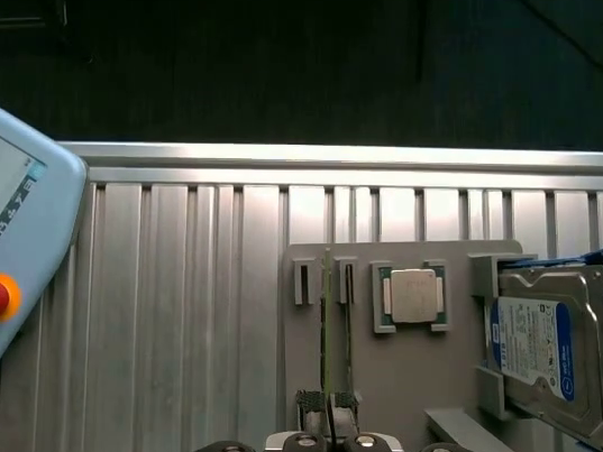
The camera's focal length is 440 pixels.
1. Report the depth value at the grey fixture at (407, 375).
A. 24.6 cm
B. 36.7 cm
B
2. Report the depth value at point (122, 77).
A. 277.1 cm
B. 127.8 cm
B
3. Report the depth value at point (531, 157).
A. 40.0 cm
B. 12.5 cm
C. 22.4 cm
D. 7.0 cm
A
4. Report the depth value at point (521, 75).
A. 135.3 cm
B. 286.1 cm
A
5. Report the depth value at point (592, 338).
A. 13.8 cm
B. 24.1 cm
B
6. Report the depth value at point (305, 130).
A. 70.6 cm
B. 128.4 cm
B
